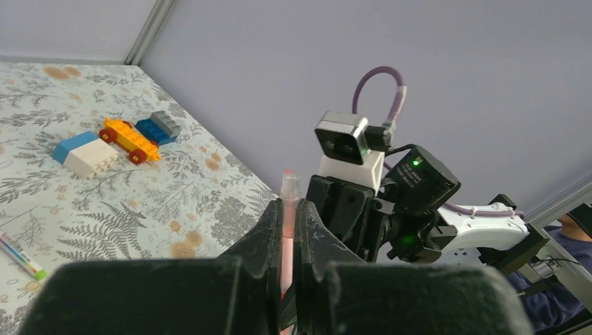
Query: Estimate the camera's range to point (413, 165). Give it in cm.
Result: 30
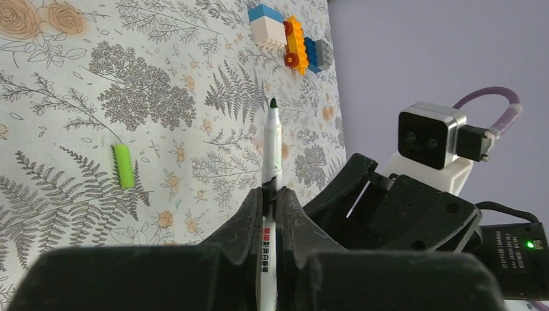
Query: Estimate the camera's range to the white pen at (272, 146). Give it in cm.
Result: 13
